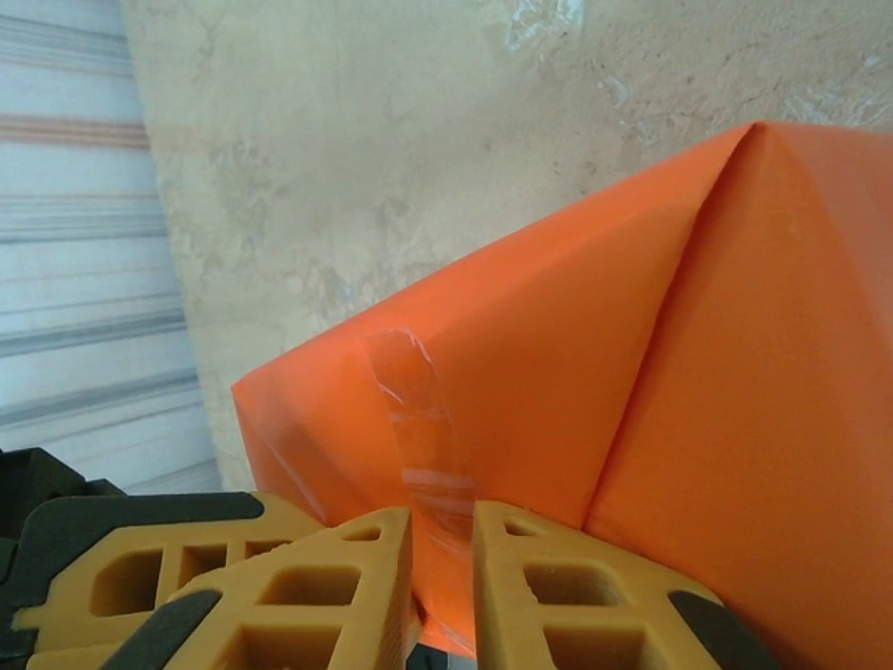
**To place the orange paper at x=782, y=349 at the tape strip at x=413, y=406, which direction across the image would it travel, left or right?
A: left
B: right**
A

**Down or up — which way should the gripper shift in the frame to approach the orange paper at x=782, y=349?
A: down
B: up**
B

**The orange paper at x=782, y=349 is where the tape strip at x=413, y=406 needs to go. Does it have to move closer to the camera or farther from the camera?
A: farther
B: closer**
B

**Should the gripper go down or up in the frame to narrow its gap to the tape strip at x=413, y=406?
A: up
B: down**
A

